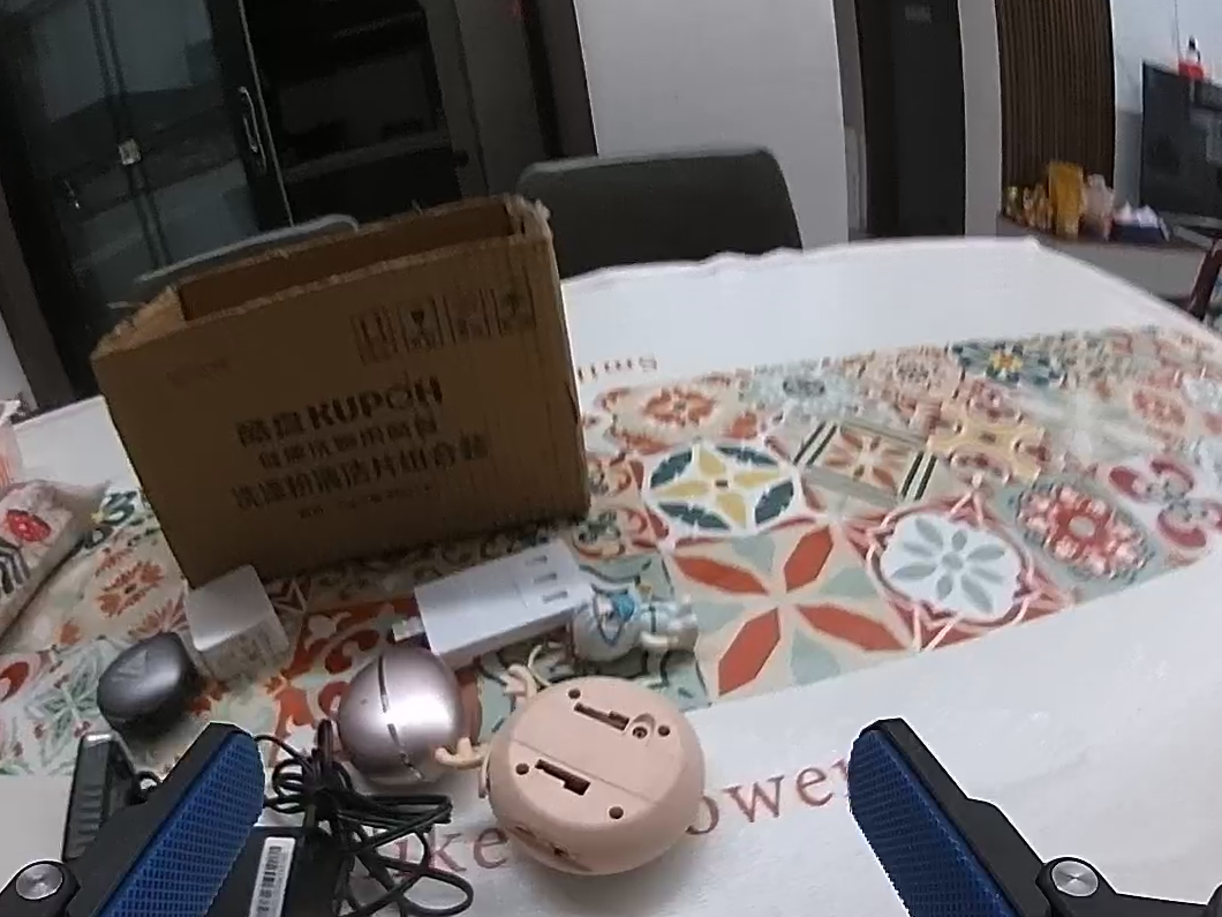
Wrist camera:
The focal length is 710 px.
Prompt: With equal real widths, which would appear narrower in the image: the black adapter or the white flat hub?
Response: the white flat hub

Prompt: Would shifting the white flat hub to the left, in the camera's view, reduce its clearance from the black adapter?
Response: yes

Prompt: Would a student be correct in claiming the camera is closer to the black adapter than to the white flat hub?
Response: yes

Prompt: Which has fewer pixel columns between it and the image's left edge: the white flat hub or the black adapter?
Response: the black adapter

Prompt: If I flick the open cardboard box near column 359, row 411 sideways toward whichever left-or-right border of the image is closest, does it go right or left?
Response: left

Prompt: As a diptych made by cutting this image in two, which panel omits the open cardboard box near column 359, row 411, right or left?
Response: right

